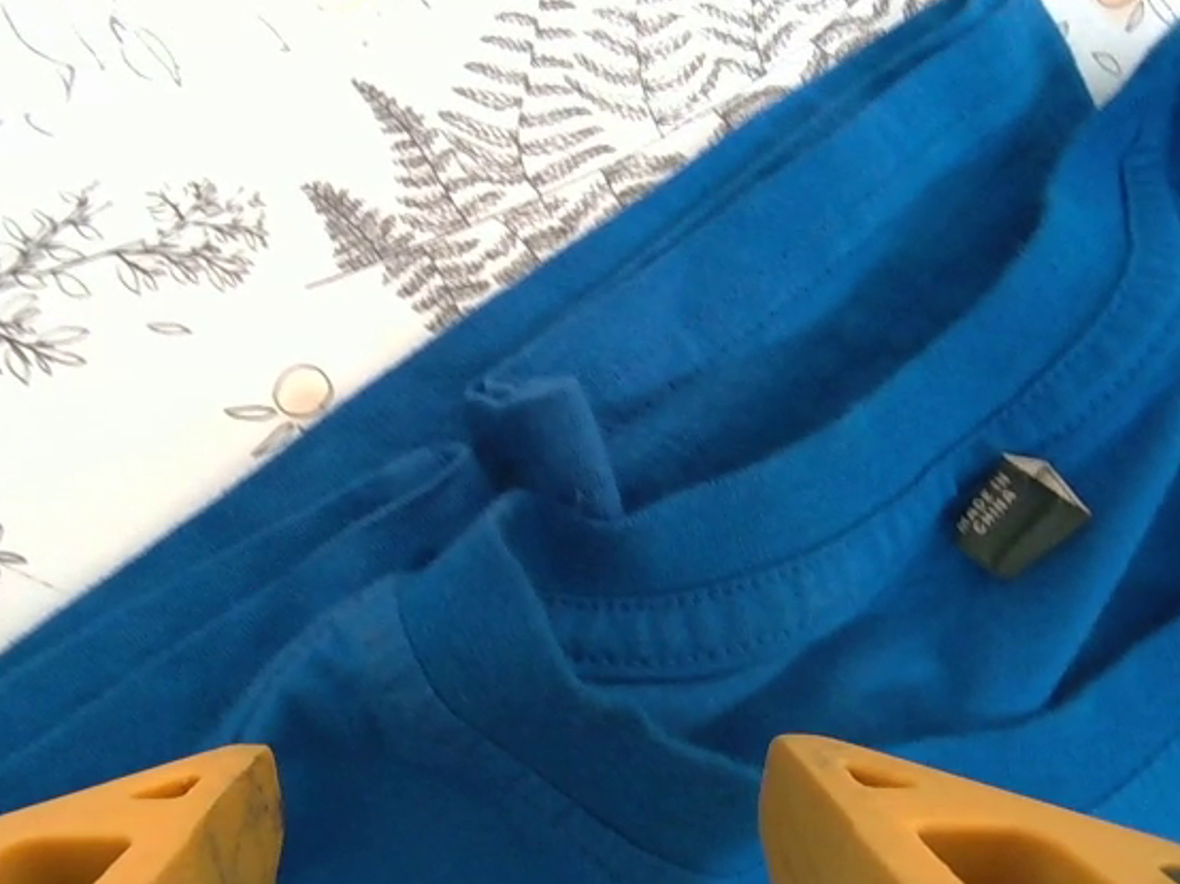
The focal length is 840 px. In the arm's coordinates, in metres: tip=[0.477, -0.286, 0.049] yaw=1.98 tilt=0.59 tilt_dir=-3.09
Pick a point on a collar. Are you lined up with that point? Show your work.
Collar: at (727, 580)
Spot straight below the gripper: (497, 755)
Offset right in the image ≈ 0.032 m
Offset up in the image ≈ 0.022 m
Image right, in the arm's axes = (cos(yaw), sin(yaw)) = (cos(1.98), sin(1.98)) = (-0.398, 0.917)
Image up, in the arm's axes = (-sin(yaw), cos(yaw)) = (-0.917, -0.398)
Move = offset right · image right + offset up · image up = 0.032 · (-0.398, 0.917) + 0.022 · (-0.917, -0.398) = (-0.033, 0.021) m
New position = tip + move = (0.477, -0.286) + (-0.033, 0.021) = (0.444, -0.265) m
Length of the move = √((-0.033)² + 0.021²) = 0.039 m
Lined up (within 0.02 m)? 0.039 ≥ 0.02, so no
